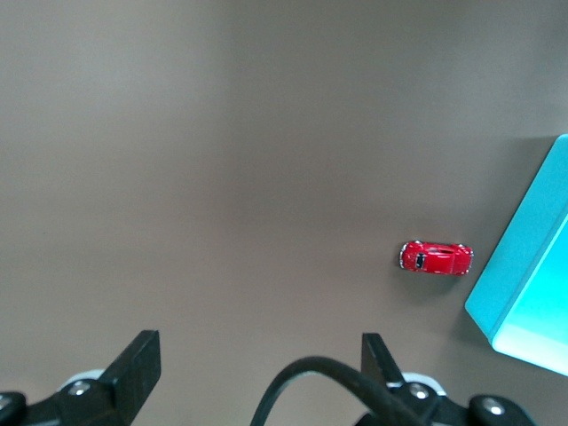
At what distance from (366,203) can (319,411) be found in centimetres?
32.6

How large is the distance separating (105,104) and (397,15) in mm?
356

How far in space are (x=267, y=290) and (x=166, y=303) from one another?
146mm

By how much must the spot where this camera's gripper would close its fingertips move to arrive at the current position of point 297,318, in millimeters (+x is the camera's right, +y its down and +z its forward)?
(27, 90, 331)

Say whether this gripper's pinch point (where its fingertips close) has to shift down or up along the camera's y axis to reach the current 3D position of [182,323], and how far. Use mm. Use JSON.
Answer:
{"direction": "down", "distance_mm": 98}

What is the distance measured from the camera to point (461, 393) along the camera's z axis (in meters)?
0.523

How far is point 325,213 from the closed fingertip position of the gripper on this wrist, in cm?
30.2

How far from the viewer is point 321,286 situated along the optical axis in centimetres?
48.2

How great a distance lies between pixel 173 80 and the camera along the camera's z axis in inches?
15.81

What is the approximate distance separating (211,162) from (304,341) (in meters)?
0.289

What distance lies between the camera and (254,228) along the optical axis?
17.96 inches

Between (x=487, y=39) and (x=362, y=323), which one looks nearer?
(x=487, y=39)

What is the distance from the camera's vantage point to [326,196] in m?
0.446

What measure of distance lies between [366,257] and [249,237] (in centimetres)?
16.2

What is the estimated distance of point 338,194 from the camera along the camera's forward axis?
446 mm

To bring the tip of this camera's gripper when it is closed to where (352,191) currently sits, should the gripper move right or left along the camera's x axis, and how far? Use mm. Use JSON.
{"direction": "right", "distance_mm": 97}

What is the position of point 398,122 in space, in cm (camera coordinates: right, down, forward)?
(13.8, -11.2, 41.9)

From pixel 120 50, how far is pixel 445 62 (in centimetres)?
37.9

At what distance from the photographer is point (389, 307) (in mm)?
491

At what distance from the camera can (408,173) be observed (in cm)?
43.8

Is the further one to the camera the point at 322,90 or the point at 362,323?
the point at 362,323

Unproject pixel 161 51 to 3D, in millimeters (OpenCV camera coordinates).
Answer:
(-144, -187, 393)

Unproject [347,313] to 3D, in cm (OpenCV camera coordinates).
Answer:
(8.8, 14.3, 49.3)

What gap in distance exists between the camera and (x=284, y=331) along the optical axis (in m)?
0.501
